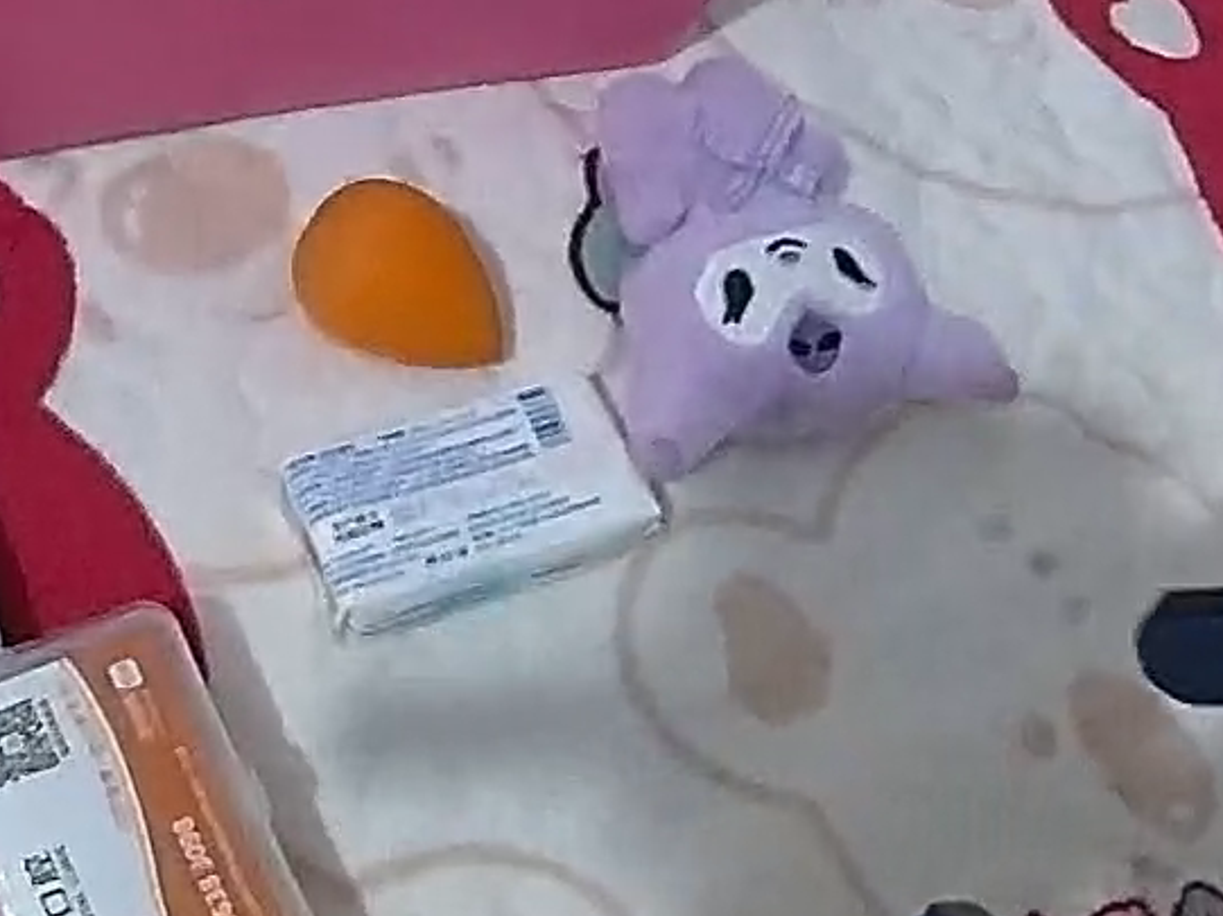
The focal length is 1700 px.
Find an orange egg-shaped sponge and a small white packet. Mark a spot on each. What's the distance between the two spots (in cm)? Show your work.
Orange egg-shaped sponge: at (396, 265), depth ≈ 38.3 cm
Small white packet: at (473, 505), depth ≈ 37.7 cm
Difference across the image ≈ 5.7 cm
Depth difference = 38.3 - 37.7 = 0.6 cm
Total distance = √(difference across the image² + depth difference²) = √(5.7² + 0.6²) = 5.7 cm
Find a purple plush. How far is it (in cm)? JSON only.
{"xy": [781, 304], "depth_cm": 39.8}
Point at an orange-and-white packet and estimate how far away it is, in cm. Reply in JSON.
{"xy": [132, 865], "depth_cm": 31.8}
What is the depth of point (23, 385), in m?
0.381
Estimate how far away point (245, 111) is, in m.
0.414
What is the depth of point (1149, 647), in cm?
22.2
